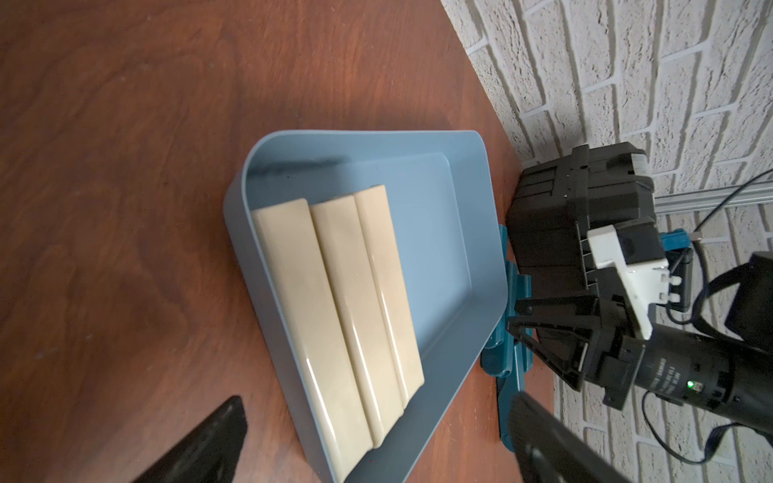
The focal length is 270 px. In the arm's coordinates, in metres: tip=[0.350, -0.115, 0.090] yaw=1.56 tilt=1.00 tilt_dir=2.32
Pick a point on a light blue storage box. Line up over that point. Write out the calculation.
Light blue storage box: pixel (430, 168)
Going straight down, the gripper lands at: (314, 374)
Offset right in the picture ≈ 0.157 m
Offset up in the picture ≈ 0.150 m
Picture right, in the arm's axes = (cos(yaw), sin(yaw)) = (cos(1.56), sin(1.56)) = (0.011, 1.000)
Picture up, in the arm's axes = (-sin(yaw), cos(yaw)) = (-1.000, 0.011)
Move = offset right × picture right + offset up × picture up = 0.157 × (0.011, 1.000) + 0.150 × (-1.000, 0.011) = (-0.148, 0.159) m
Target = tip + move = (0.350, -0.115) + (-0.148, 0.159) = (0.202, 0.044) m
Length of the move = √((-0.148)² + 0.159²) = 0.217 m
Lined up already (within 0.02 m)? 0.217 ≥ 0.02, so no
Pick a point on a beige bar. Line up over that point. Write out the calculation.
Beige bar: pixel (334, 215)
Going straight down, the gripper lands at: (314, 374)
Offset right in the picture ≈ 0.007 m
Offset up in the picture ≈ 0.070 m
Picture right, in the arm's axes = (cos(yaw), sin(yaw)) = (cos(1.56), sin(1.56)) = (0.011, 1.000)
Picture up, in the arm's axes = (-sin(yaw), cos(yaw)) = (-1.000, 0.011)
Move = offset right × picture right + offset up × picture up = 0.007 × (0.011, 1.000) + 0.070 × (-1.000, 0.011) = (-0.070, 0.008) m
Target = tip + move = (0.350, -0.115) + (-0.070, 0.008) = (0.280, -0.107) m
Length of the move = √((-0.070)² + 0.008²) = 0.070 m
Lined up already (within 0.02 m)? 0.070 ≥ 0.02, so no
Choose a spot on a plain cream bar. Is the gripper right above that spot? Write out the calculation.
Plain cream bar: pixel (283, 222)
Going straight down, the gripper lands at: (314, 374)
Offset right in the picture ≈ -0.021 m
Offset up in the picture ≈ 0.061 m
Picture right, in the arm's axes = (cos(yaw), sin(yaw)) = (cos(1.56), sin(1.56)) = (0.011, 1.000)
Picture up, in the arm's axes = (-sin(yaw), cos(yaw)) = (-1.000, 0.011)
Move = offset right × picture right + offset up × picture up = -0.021 × (0.011, 1.000) + 0.061 × (-1.000, 0.011) = (-0.061, -0.020) m
Target = tip + move = (0.350, -0.115) + (-0.061, -0.020) = (0.289, -0.135) m
Length of the move = √((-0.061)² + (-0.020)²) = 0.064 m
Lined up (within 0.02 m)? 0.064 ≥ 0.02, so no
